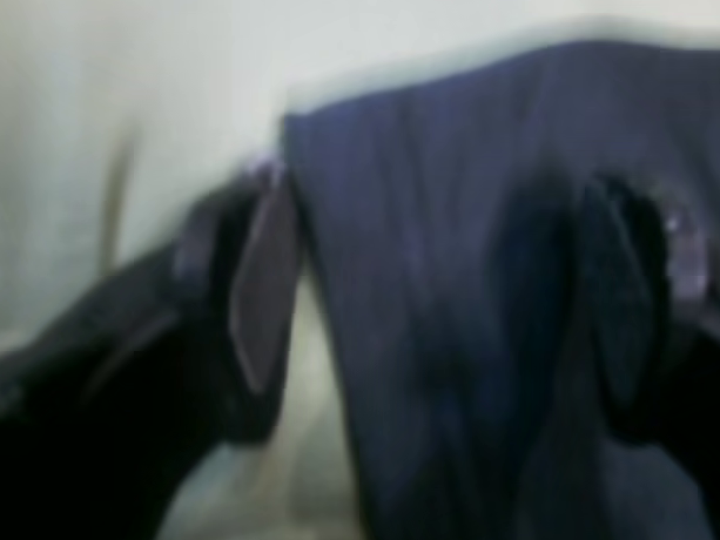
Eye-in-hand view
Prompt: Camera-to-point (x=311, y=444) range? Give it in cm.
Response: 11.6 centimeters

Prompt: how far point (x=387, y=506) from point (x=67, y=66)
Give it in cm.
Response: 10.2 centimeters

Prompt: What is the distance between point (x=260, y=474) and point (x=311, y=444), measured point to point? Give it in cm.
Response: 1.1 centimeters

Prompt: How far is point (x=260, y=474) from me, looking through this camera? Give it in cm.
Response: 11.7 centimeters

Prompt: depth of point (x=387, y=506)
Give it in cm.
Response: 11.2 centimeters

